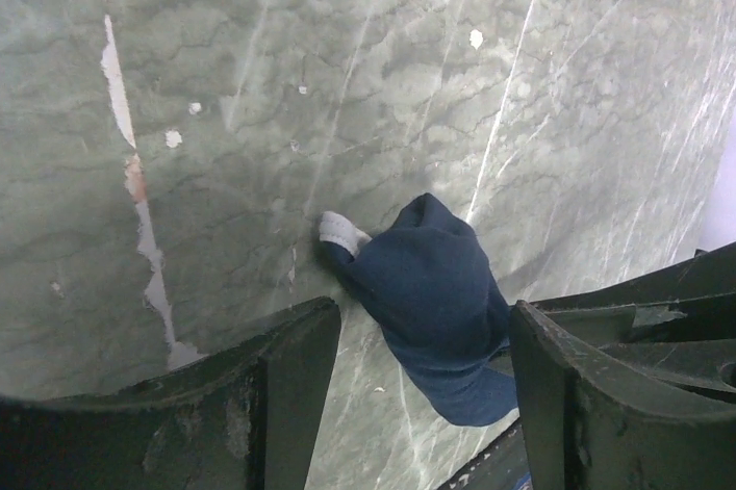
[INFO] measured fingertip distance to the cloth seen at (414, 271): 1.3 centimetres
